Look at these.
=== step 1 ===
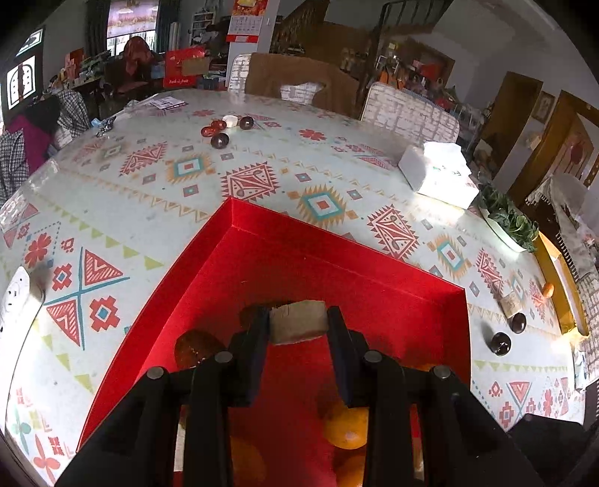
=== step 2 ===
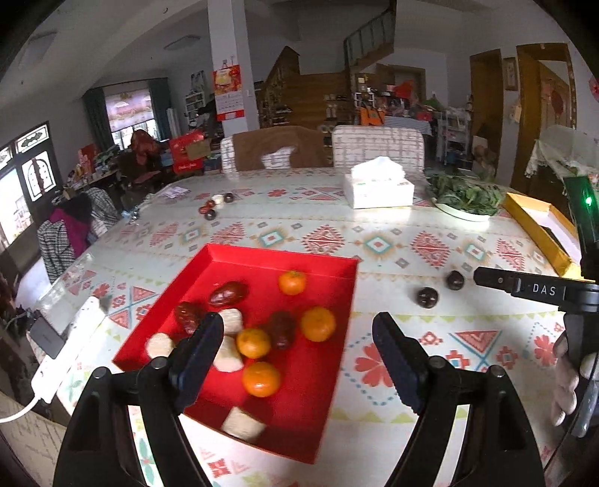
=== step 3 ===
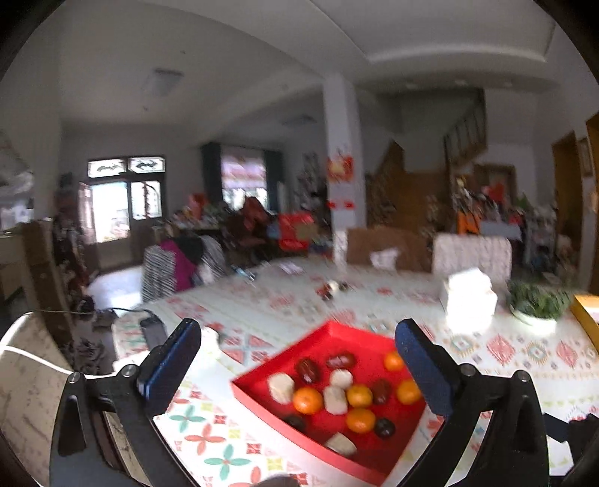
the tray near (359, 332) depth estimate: 15.2 inches
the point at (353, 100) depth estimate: 101.3 inches
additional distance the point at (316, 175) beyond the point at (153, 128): 99.9 inches
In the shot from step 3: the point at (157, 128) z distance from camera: 153.8 inches
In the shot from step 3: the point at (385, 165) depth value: 152.1 inches
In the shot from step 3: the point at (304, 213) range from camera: 122.0 inches
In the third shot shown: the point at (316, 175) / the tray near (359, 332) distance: 253.4 inches
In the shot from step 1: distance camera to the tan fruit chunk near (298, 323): 4.1 inches
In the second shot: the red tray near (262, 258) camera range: 12.8 inches
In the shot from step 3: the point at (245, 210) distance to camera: 145.8 inches
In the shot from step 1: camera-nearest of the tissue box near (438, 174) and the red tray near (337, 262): the red tray
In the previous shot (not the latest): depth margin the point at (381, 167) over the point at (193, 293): 5.9 inches
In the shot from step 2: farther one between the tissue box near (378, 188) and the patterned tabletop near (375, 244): the tissue box
